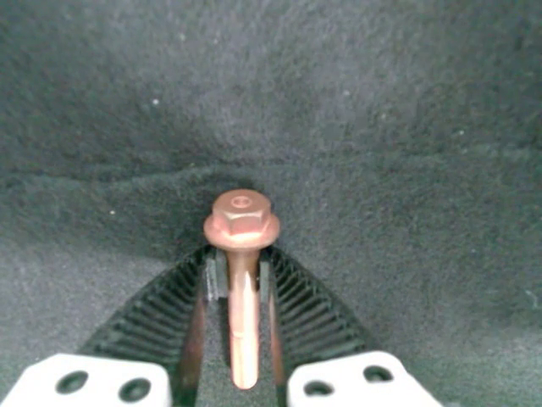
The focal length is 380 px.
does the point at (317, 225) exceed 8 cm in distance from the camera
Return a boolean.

True

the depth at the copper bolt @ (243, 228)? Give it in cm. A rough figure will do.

Approximately 12 cm.

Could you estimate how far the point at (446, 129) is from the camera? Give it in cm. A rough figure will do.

Approximately 12 cm.

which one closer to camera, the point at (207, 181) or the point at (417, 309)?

The point at (207, 181).

